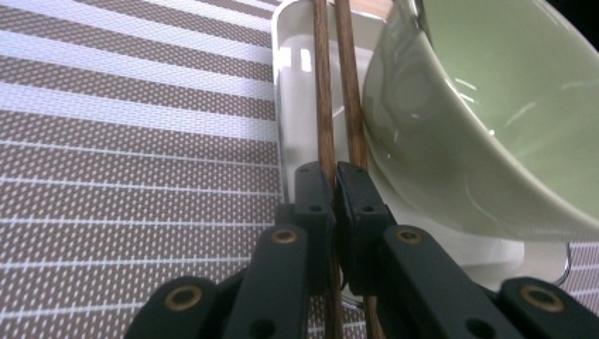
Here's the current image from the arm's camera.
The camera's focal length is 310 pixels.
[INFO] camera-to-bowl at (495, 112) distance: 17 cm.
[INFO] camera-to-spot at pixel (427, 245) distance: 7 cm.
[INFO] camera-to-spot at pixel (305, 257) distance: 6 cm.
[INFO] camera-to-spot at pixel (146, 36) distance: 13 cm.
